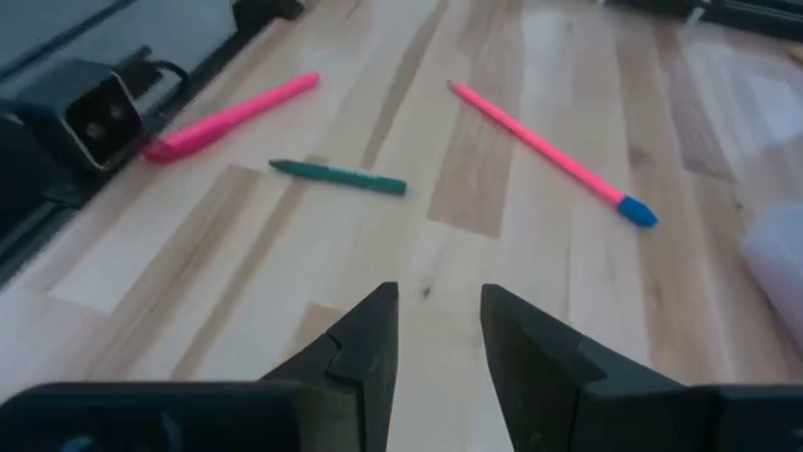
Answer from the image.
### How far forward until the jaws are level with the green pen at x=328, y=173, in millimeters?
Approx. 159 mm.

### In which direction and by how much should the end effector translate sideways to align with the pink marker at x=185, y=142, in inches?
Left by 5.8 in.

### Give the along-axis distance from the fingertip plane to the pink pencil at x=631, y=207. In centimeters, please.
Approx. 16.0 cm.

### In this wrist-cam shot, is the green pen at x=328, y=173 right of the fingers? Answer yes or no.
No.

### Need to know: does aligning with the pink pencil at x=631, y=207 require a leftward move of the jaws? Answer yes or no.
No.

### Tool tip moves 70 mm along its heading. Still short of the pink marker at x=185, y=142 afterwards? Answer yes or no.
Yes.

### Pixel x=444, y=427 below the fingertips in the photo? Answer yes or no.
Yes.

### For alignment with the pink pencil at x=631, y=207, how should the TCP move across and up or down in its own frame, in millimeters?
Right by 141 mm, then down by 25 mm.

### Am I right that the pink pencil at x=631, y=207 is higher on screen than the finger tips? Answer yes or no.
Yes.

